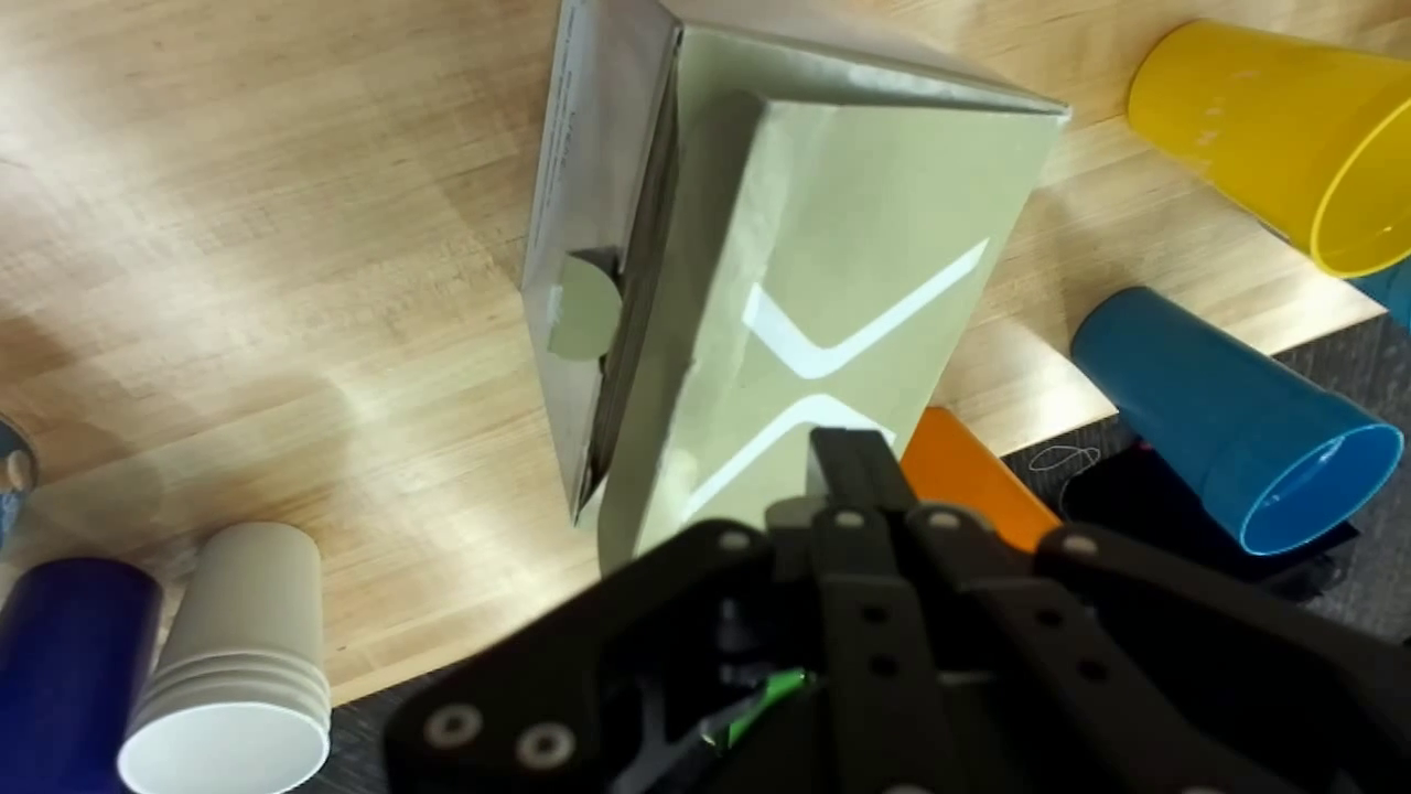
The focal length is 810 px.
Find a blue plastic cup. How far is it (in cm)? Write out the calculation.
Location: (1224, 415)
Edge pixels: (1186, 485), (1263, 355)
Size in the image = sqrt((1263 - 1186)^2 + (485 - 355)^2) = 151 px
Physical size: about 7.9 cm
Depth = focal length * physical size / size in the image = 810 * 7.9 / 151 = 42.4 cm
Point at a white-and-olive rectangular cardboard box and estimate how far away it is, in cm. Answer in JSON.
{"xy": [860, 221], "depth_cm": 19.7}
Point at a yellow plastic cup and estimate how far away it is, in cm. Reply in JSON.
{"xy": [1258, 137], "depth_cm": 33.7}
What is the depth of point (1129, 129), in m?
0.43
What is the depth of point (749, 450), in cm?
22.6
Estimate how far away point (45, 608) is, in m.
0.37
